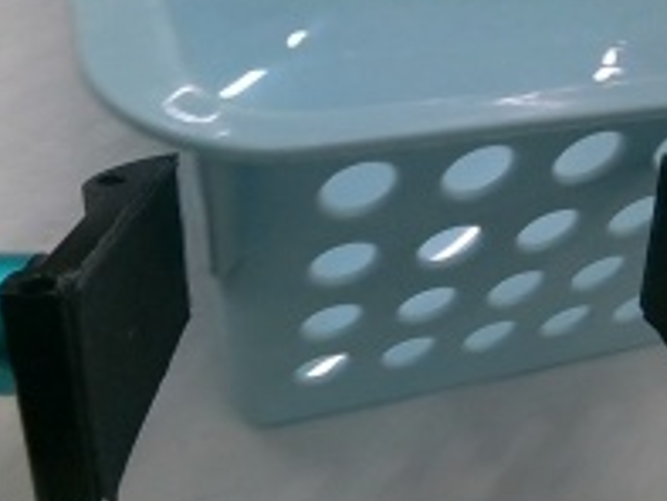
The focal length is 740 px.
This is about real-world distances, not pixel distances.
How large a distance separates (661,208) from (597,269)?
26 millimetres

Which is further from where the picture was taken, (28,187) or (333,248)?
(28,187)

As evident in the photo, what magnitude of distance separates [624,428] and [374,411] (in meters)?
0.051

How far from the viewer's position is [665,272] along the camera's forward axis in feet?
0.322

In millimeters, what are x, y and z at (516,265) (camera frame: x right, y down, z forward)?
(27, 2, 110)

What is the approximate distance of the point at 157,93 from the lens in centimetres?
7.9

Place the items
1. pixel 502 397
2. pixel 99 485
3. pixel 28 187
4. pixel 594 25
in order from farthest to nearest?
pixel 594 25 → pixel 28 187 → pixel 502 397 → pixel 99 485

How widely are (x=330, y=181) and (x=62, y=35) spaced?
0.155 metres

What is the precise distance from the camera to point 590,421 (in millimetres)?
150

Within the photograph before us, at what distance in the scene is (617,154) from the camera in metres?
0.095

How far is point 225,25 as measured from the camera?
217mm

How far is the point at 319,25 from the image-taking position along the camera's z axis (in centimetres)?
22.1

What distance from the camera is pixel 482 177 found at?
3.64 inches

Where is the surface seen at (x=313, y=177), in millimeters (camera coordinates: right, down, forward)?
(-2, -8, 83)

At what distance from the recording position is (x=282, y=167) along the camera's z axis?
81 mm

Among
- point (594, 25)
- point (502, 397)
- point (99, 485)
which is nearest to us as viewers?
point (99, 485)

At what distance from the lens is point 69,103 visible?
0.192 m

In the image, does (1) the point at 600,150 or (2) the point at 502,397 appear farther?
(2) the point at 502,397

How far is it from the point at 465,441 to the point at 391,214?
0.232 feet

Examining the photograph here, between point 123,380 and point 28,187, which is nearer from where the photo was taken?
point 123,380

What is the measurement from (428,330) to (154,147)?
97mm

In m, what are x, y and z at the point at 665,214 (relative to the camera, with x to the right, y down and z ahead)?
(0.044, -0.005, 0.097)

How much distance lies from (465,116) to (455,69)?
14.1 cm
